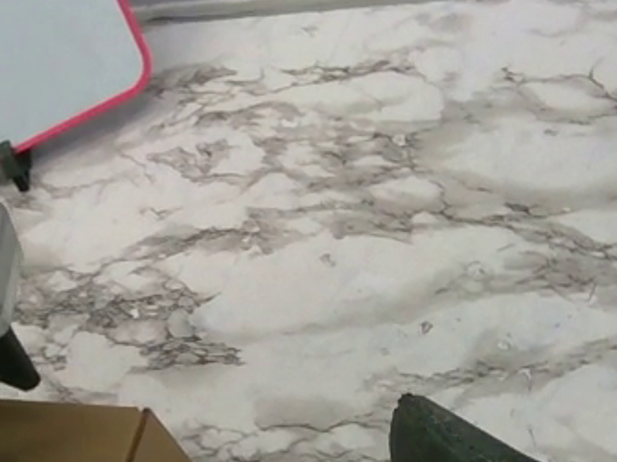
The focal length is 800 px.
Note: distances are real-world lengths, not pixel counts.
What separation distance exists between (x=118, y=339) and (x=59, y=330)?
50mm

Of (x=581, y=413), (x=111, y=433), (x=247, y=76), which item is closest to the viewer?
(x=111, y=433)

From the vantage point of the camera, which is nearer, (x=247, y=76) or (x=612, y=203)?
(x=612, y=203)

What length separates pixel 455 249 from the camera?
470mm

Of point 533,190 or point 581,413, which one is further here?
point 533,190

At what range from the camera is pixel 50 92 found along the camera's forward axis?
619 millimetres

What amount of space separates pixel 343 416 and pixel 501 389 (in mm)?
79

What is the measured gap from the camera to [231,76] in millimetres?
647

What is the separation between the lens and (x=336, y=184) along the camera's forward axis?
532 millimetres

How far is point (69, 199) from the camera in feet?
1.979

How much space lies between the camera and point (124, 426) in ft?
1.091

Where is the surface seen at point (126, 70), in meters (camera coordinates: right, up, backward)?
(-0.143, 0.124, -0.620)

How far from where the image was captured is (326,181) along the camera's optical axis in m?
0.537

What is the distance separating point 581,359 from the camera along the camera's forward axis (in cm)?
40.5

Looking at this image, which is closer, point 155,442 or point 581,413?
point 155,442

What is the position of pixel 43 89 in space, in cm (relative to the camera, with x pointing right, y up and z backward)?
(-20.9, 11.2, -61.9)

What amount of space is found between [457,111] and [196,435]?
0.269m

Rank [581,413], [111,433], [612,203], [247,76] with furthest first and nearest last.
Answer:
[247,76]
[612,203]
[581,413]
[111,433]

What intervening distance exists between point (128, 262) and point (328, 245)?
0.141 m

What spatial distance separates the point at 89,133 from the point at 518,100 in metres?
0.331

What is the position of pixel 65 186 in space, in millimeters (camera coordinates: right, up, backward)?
(-193, 35, -617)

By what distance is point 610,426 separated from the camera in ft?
1.240

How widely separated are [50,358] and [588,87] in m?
0.375
